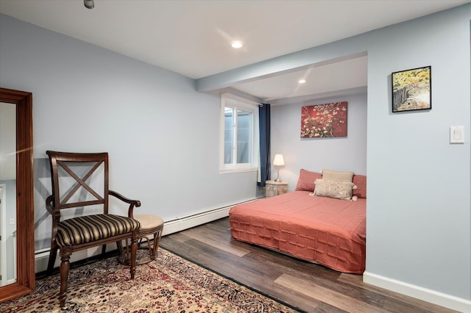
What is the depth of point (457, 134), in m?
1.822
